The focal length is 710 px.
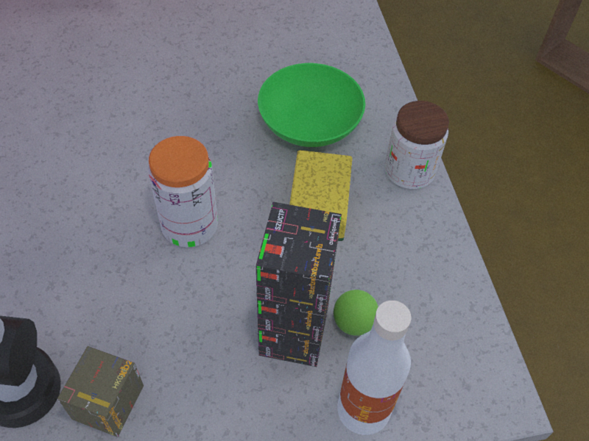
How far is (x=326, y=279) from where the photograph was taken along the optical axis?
2.132 ft

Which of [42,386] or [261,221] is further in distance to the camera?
[261,221]

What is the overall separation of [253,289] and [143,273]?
0.139 m

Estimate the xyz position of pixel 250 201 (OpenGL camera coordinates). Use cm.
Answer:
(-5.9, 2.6, -95.1)

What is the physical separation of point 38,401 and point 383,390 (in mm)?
369

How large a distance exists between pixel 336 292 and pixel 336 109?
0.992 feet

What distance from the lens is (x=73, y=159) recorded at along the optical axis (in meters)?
0.983

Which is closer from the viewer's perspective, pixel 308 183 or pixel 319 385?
pixel 319 385

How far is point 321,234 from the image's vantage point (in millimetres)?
675

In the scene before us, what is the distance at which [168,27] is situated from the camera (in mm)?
1141

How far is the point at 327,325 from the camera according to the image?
0.851 meters

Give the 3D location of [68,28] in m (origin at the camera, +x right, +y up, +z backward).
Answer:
(-0.362, 0.309, -1.133)

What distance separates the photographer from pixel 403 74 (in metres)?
1.095

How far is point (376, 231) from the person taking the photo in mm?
929

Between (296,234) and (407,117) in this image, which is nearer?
(296,234)

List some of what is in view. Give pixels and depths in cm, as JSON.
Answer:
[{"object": "sponge", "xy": [322, 184], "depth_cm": 92.1}, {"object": "bowl", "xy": [311, 104], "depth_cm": 104.8}, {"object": "ball", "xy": [355, 312], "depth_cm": 80.5}, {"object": "jar", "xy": [183, 190], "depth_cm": 80.5}]

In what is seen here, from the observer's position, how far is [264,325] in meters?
0.755

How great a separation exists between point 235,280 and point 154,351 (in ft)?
0.434
